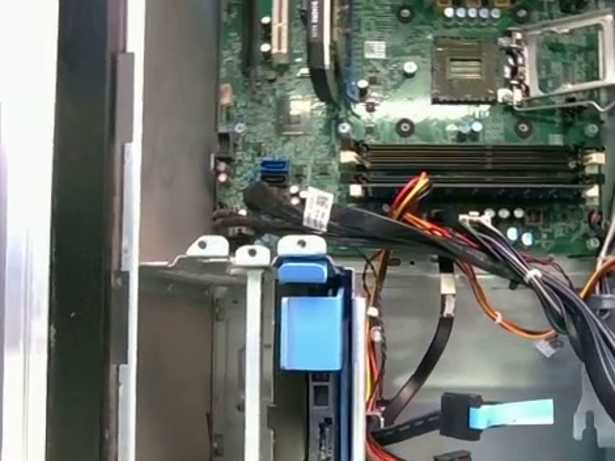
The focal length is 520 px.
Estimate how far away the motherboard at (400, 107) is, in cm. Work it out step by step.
True size ≈ 24.2 cm
Opposite edges: (219, 99), (602, 117)
Apparent size = √((602 − 219)² + (117 − 99)²) = 383 px
Depth = focal length × true size ÷ apparent size = 520 × 24.2 ÷ 383 = 32.9 cm
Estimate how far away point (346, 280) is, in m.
0.198
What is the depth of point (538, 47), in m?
0.326
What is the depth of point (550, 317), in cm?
26.1
